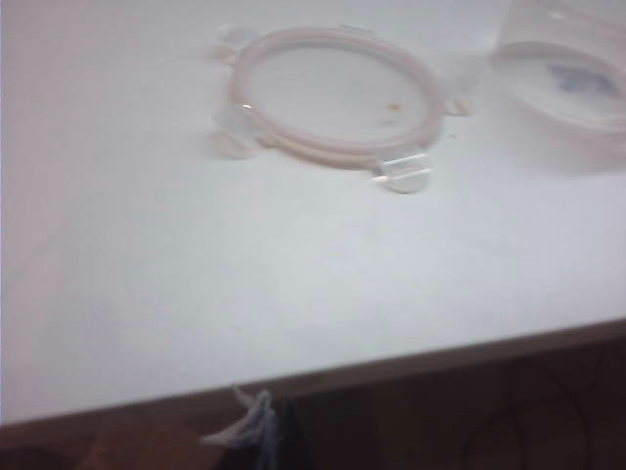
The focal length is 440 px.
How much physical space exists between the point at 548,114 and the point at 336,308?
258mm

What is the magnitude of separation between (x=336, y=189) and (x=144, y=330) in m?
0.132

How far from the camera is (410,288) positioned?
22.6 centimetres

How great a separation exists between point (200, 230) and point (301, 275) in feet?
0.195

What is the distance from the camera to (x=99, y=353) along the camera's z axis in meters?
0.185

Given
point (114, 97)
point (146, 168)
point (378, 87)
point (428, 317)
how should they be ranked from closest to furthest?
point (428, 317)
point (146, 168)
point (114, 97)
point (378, 87)

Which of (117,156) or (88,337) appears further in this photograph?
(117,156)

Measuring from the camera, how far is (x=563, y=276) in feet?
0.800

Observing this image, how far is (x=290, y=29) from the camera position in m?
0.368

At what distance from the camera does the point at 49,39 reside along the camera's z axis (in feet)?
1.086

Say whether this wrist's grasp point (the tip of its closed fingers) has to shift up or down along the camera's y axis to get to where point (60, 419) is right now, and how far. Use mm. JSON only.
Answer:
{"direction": "down", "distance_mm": 32}

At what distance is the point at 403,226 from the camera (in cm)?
25.4

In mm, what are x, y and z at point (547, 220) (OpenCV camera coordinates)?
(137, -9, 272)

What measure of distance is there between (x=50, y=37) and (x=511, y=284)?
1.192 ft

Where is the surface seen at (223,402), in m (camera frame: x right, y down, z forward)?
(-0.040, 0.069, 0.184)

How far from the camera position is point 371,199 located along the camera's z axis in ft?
0.869

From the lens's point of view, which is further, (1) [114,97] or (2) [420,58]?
(2) [420,58]

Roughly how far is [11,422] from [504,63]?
1.405ft

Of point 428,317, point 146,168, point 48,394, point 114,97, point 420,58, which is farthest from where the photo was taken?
point 420,58

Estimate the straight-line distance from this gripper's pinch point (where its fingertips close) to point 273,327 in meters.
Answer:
0.108

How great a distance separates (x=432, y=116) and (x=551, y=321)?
16.7 centimetres

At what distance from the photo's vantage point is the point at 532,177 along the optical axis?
297 millimetres

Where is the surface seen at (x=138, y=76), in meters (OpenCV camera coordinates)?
(-0.129, -0.112, 0.315)

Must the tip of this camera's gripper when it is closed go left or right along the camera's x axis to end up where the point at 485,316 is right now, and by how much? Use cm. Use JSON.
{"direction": "right", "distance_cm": 9.1}

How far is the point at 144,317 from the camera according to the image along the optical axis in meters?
0.198

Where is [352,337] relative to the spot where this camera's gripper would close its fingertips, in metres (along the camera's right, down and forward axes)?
(0.024, 0.009, 0.109)

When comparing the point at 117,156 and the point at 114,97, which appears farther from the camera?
the point at 114,97
